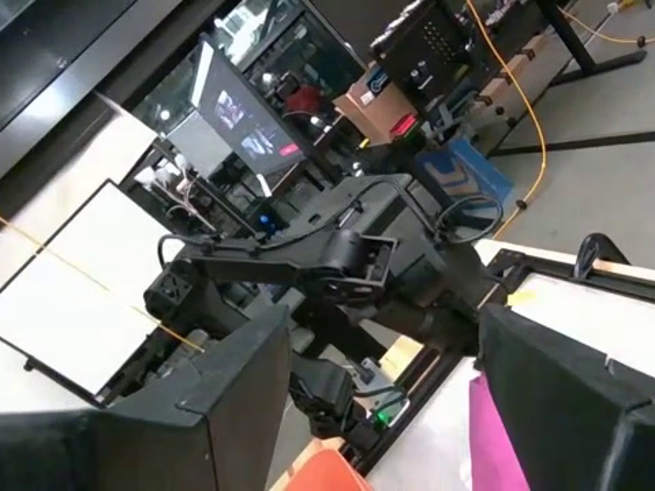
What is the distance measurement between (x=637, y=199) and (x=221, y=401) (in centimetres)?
219.4

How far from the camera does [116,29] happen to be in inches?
120.72

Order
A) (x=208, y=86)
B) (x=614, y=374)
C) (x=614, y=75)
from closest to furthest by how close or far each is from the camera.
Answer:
(x=614, y=374) → (x=208, y=86) → (x=614, y=75)

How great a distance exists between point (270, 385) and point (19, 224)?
3.61 metres

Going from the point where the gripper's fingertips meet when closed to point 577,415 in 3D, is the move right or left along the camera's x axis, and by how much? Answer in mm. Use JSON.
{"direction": "right", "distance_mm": 23}

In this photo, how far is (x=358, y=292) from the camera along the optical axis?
0.44m

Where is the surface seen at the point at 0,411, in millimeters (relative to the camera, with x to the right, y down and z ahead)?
(-2064, 1049, 2871)

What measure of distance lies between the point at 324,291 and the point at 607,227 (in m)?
1.83

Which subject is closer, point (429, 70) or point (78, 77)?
point (429, 70)

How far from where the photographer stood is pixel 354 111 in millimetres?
2349

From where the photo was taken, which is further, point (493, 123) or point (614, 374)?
point (493, 123)

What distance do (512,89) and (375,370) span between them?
137.94 inches

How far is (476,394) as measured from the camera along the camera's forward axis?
0.53 meters

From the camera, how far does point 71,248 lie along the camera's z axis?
288.5cm

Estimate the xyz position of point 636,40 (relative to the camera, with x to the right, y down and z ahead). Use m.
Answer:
(2.009, -1.335, 2.760)

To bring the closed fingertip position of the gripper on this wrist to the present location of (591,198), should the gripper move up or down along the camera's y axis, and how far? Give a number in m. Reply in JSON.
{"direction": "up", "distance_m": 0.242}

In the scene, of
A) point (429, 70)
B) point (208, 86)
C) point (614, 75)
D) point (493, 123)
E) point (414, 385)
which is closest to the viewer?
point (414, 385)

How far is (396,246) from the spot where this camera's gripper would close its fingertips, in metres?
0.35

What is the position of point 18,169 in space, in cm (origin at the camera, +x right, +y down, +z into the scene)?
(-205.7, -50.5, 302.7)

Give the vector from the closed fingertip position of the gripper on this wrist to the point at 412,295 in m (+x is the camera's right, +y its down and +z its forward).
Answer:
(0.069, 0.030, 0.325)

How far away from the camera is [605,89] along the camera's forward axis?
8.622ft

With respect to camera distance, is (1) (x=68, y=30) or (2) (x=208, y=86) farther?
(1) (x=68, y=30)

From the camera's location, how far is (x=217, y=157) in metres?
3.18

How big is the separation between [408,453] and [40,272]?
2.94 metres

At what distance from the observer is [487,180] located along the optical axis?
2591 mm

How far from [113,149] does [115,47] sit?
68.8 centimetres

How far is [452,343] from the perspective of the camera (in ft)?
1.58
